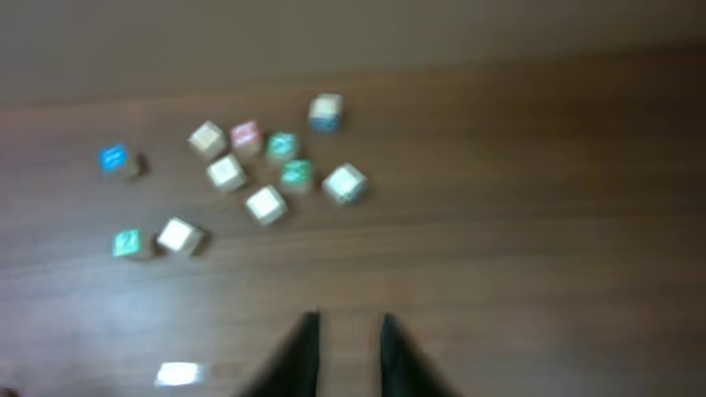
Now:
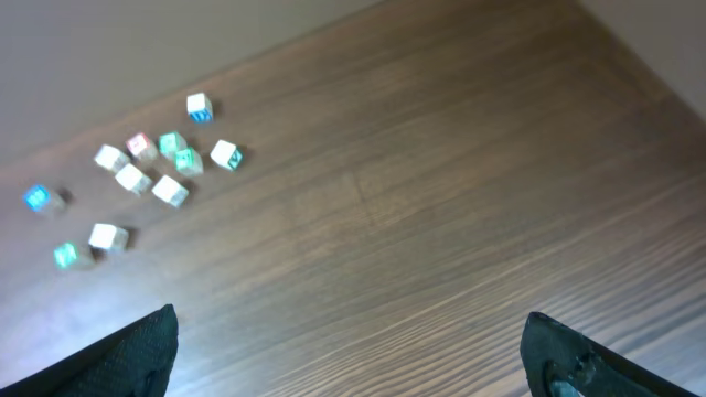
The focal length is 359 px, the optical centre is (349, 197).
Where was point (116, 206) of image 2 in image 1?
[196, 198]
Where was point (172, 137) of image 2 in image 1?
[287, 140]
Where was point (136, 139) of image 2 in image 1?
[244, 127]
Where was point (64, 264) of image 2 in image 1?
[121, 251]
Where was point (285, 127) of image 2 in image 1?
[419, 172]
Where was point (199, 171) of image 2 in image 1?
[303, 191]
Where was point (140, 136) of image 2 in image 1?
[250, 124]
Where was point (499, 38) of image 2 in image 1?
out of view
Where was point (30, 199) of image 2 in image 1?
[107, 158]
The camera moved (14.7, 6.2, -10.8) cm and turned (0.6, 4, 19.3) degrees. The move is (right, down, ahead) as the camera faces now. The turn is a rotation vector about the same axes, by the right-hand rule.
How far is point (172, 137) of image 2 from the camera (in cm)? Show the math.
In image 1: (287, 140)
Lens distortion: small
With the camera's turn undone = (287, 140) rotated by (-0.6, -4, -19.3) degrees = (246, 171)
Shift in x = 246 - 172 = 74 px
Pixels from centre = 246 - 349 = -103 px
Depth = (focal length * move right - pixels from centre * move ahead) / shift = (359 * 14.7 - (-103) * (-10.8)) / 74 = (5277.3 - 1112.4) / 74 = 4164.9 / 74 = 56.3 cm
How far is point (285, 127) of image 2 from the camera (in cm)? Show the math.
In image 1: (419, 172)
Lens distortion: small
With the camera's turn undone = (419, 172) rotated by (-0.6, -4, -19.3) degrees = (382, 159)
Shift in x = 382 - 285 = 97 px
Pixels from centre = 382 - 349 = 33 px
Depth = (focal length * move right - pixels from centre * move ahead) / shift = (359 * 14.7 - 33 * (-10.8)) / 97 = (5277.3 - (-356.4)) / 97 = 5633.7 / 97 = 58.1 cm
